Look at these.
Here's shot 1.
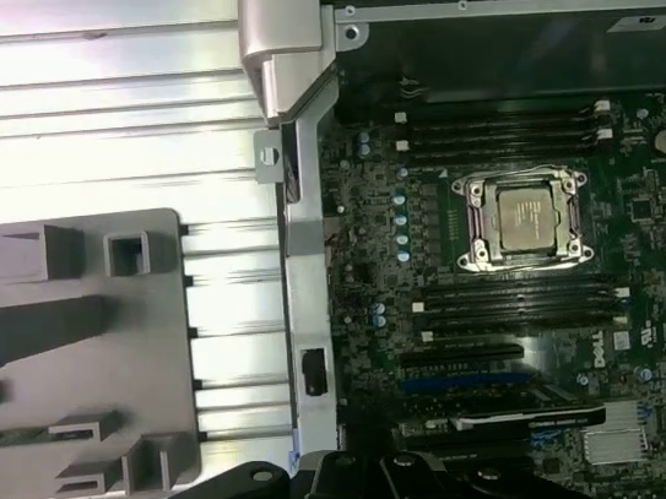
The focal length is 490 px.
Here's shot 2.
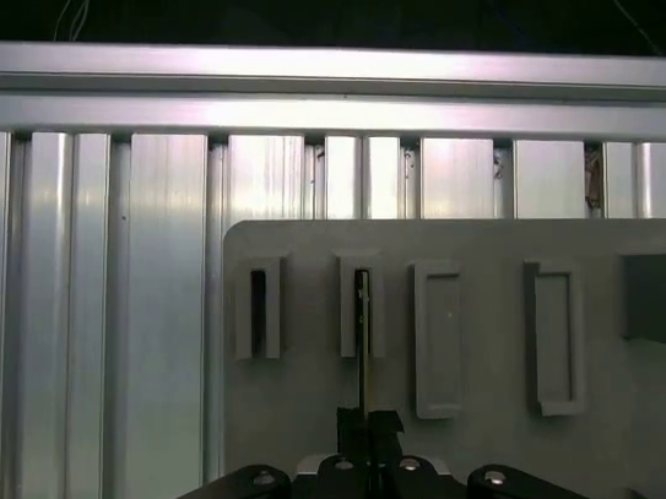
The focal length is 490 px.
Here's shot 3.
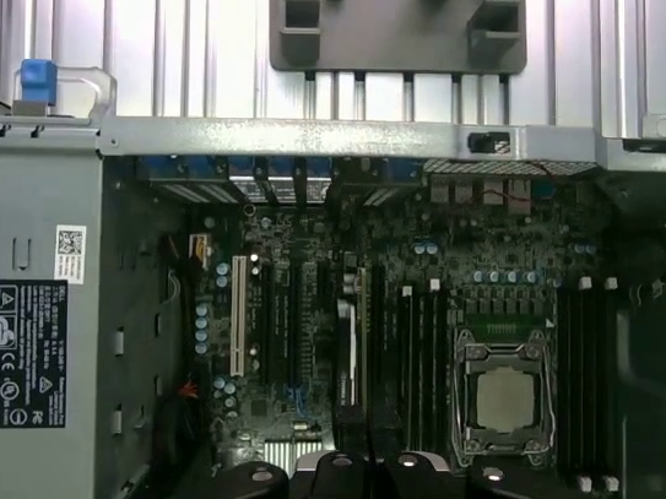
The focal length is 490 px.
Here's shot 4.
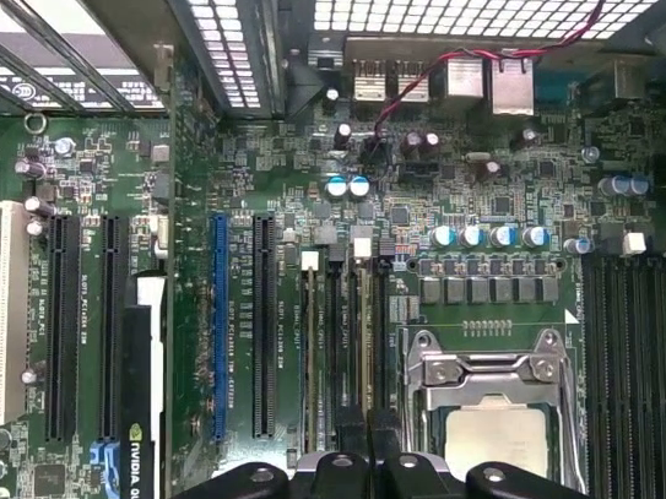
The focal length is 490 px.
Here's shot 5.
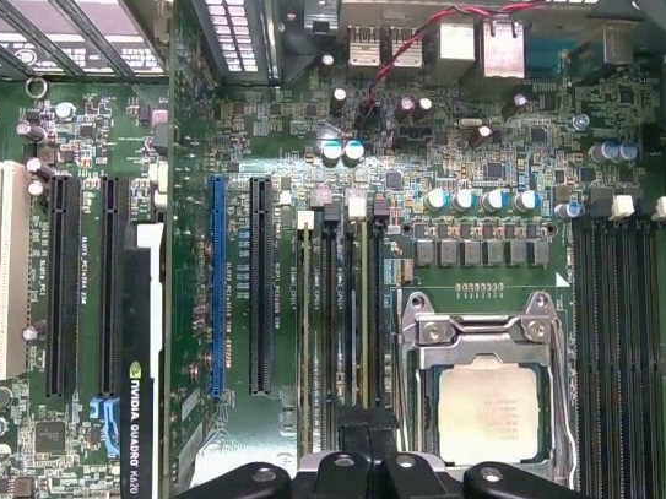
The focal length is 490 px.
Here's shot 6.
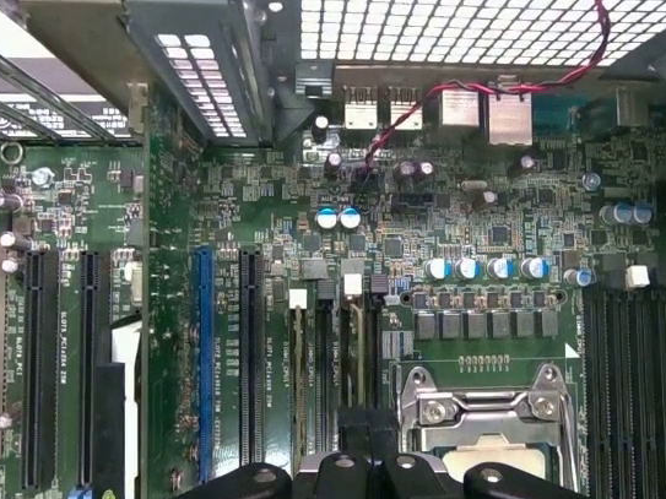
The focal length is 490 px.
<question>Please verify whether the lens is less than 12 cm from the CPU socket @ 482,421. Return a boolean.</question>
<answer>false</answer>
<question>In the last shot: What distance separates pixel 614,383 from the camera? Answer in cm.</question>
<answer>I'd say 20.3 cm.</answer>
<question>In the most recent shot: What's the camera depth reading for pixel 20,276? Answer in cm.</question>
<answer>19.0 cm from the camera.</answer>
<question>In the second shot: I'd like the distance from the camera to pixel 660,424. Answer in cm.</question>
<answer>19.5 cm or so.</answer>
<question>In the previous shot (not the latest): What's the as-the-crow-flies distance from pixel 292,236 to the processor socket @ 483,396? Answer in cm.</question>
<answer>I get 10.6 cm.</answer>
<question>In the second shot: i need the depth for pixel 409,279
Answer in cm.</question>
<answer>Maybe 19.1 cm.</answer>
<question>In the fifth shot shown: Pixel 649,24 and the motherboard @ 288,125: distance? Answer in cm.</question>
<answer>They're about 15.6 cm apart.</answer>
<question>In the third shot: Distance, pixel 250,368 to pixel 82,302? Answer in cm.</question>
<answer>Straight line: 16.7 cm.</answer>
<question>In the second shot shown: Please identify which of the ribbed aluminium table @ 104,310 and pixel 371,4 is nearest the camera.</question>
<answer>Should be the ribbed aluminium table @ 104,310.</answer>
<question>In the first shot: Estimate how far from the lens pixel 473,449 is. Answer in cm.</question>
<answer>Looks like 35.4 cm.</answer>
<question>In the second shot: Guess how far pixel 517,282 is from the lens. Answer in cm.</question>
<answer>Its depth is about 19.4 cm.</answer>
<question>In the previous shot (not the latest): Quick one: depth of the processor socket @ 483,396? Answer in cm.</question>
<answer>Looks like 20.6 cm.</answer>
